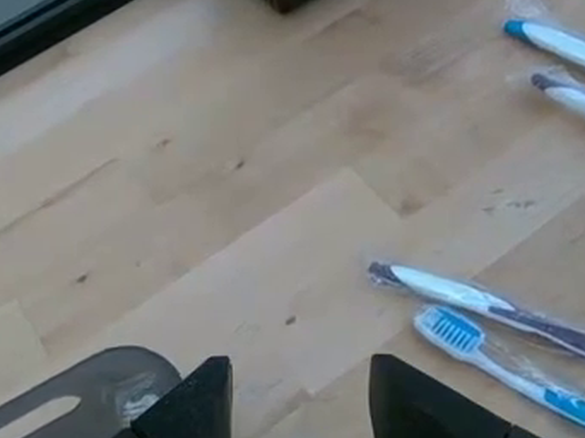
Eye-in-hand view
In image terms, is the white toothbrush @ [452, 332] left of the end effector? No
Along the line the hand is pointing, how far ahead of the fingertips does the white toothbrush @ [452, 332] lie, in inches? 5.7
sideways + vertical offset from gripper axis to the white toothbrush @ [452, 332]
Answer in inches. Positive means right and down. [3.5, 2.4]
